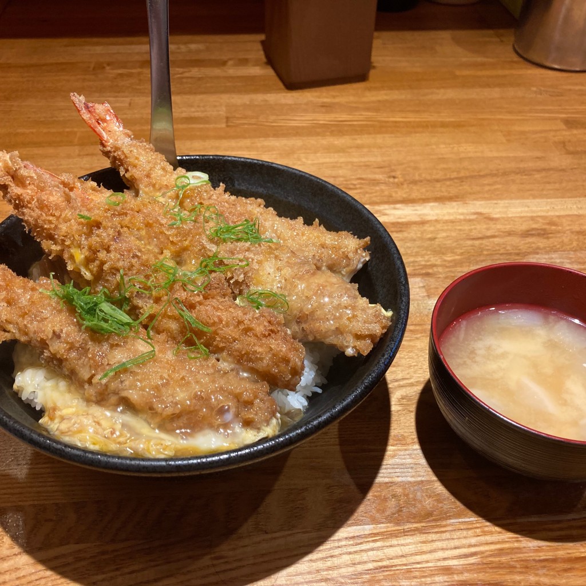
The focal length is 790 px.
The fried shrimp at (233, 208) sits 325 mm from the camera.
